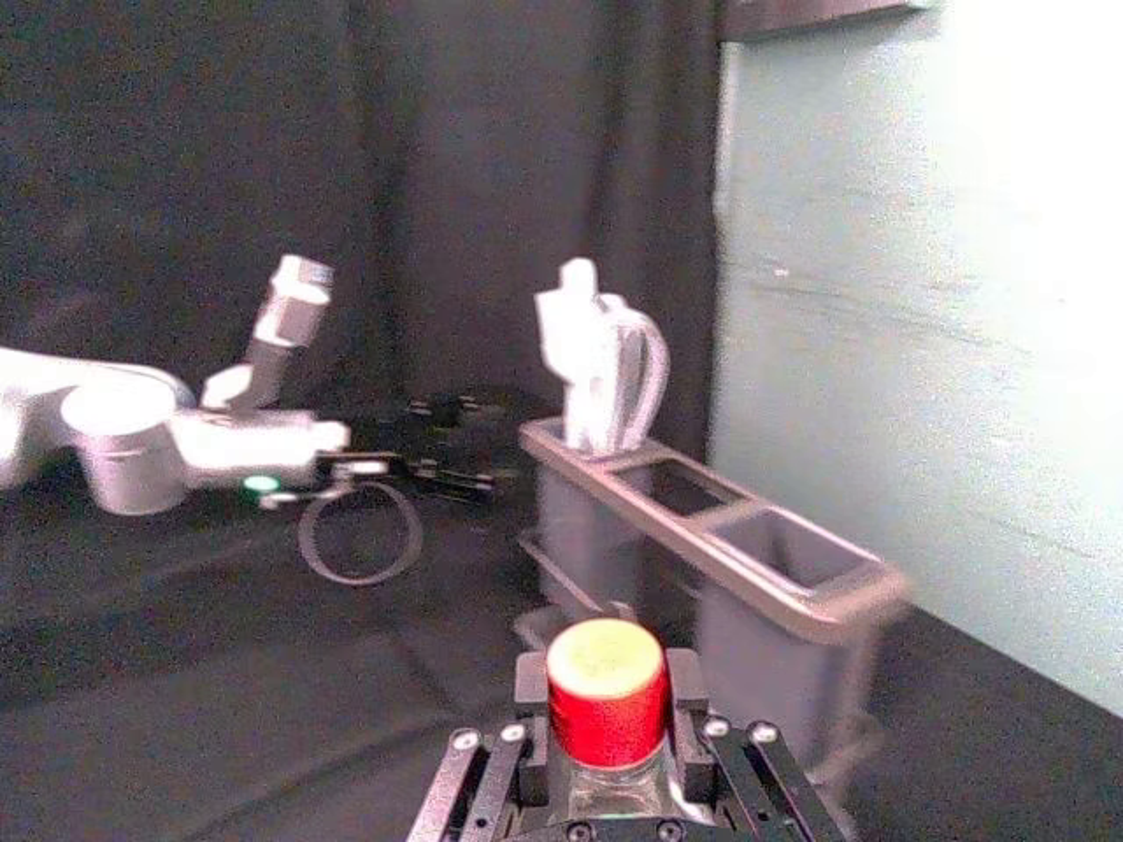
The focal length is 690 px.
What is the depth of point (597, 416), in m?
0.409
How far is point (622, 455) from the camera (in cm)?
39.2
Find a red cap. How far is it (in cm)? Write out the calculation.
Pixel: (606, 670)
Edges: (607, 620), (607, 765)
Size in pixels = 765 - 620 = 145 px
True size ≈ 3.3 cm
Distance = focal length * true size / size in pixels = 690 * 3.3 / 145 = 15.7 cm
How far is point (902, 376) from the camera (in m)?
0.806
